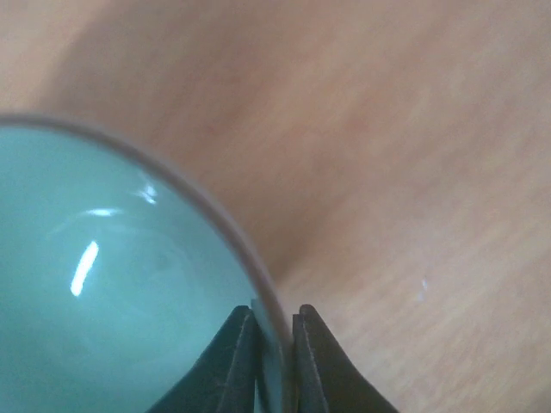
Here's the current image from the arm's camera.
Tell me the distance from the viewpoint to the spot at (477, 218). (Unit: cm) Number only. 12.7
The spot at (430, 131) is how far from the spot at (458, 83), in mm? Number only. 20
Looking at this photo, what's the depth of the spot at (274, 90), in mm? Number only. 133
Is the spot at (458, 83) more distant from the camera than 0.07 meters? Yes.
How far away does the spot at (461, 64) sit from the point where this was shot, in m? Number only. 0.124
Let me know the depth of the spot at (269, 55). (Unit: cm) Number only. 13.3
